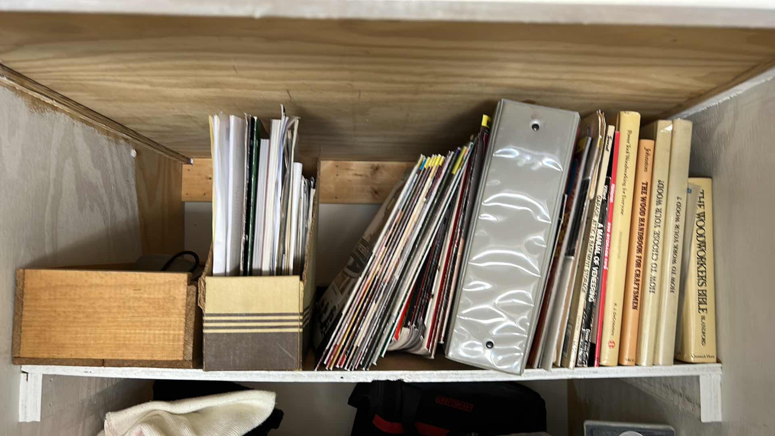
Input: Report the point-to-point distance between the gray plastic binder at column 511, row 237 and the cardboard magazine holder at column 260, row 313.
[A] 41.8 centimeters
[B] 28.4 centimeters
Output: [B] 28.4 centimeters
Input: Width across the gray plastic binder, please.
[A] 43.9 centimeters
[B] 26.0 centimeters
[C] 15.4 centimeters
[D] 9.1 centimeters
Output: [D] 9.1 centimeters
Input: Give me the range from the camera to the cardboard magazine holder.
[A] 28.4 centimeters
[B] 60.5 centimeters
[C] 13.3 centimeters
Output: [B] 60.5 centimeters
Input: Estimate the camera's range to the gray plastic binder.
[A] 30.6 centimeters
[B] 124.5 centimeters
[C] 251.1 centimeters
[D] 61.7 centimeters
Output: [D] 61.7 centimeters
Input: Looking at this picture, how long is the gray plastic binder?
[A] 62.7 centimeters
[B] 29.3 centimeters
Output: [B] 29.3 centimeters
